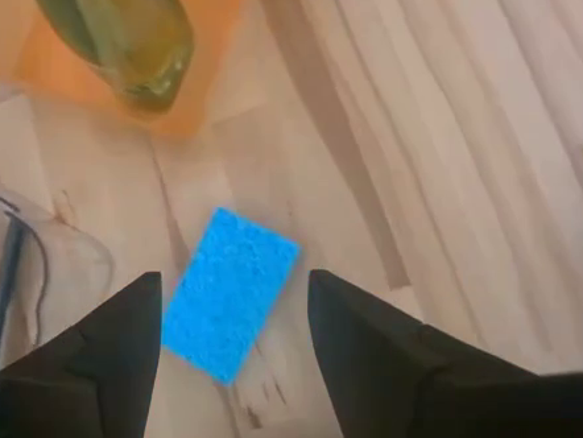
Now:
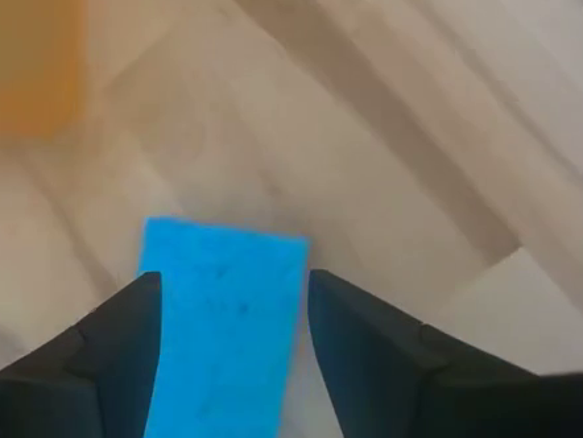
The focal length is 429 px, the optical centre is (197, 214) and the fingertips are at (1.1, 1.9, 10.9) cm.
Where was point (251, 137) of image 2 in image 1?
[286, 178]
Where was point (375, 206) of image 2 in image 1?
[342, 238]
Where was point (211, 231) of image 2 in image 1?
[249, 225]
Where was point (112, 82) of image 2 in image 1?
[218, 124]
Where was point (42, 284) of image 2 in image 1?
[138, 226]
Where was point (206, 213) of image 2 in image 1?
[249, 213]
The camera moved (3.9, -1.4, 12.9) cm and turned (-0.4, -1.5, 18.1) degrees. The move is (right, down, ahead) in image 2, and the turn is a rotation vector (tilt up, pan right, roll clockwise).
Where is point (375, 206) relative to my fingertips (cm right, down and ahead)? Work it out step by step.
Match in image 1: (342, 238)
Lens distortion: small
Corrected for the turn = (342, 238) rotated by (0.4, 1.5, -18.1) degrees = (354, 187)
Shift in x = 354 - 375 = -21 px
Pixels from centre = 354 - 197 = 157 px
Depth = (focal length * move right - pixels from centre * move ahead) / shift = (429 * 3.9 - 157 * 12.9) / (-21) = (1673.1 - 2025.3) / (-21) = -352.2 / (-21) = 16.8 cm
Right of the camera = (x - centre x) * depth / focal length = (375 - 197) * 16.8 / 429 = 7.0 cm
Down from the camera = (y - centre y) * depth / focal length = (206 - 214) * 16.8 / 429 = -0.3 cm
Offset = (right, down, depth) - fingertips = (7.0, -0.3, 16.8) - (1.1, 1.9, 10.9) = (5.9, -2.2, 5.9) cm
Between the fingers? no
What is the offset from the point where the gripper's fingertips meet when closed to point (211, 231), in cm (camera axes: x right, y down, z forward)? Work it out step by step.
Match in image 1: (249, 225)
Lens distortion: small
Corrected for the turn = (249, 225) rotated by (0.4, 1.5, -18.1) degrees = (261, 204)
Shift in x = 261 - 211 = 50 px
Pixels from centre = 261 - 197 = 64 px
Depth = (focal length * move right - pixels from centre * move ahead) / shift = (429 * 3.9 - 64 * 12.9) / 50 = (1673.1 - 825.6) / 50 = 847.5 / 50 = 16.9 cm
Right of the camera = (x - centre x) * depth / focal length = (211 - 197) * 16.9 / 429 = 0.6 cm
Down from the camera = (y - centre y) * depth / focal length = (231 - 214) * 16.9 / 429 = 0.7 cm
Offset = (right, down, depth) - fingertips = (0.6, 0.7, 16.9) - (1.1, 1.9, 10.9) = (-0.5, -1.2, 6.0) cm
Between the fingers? no
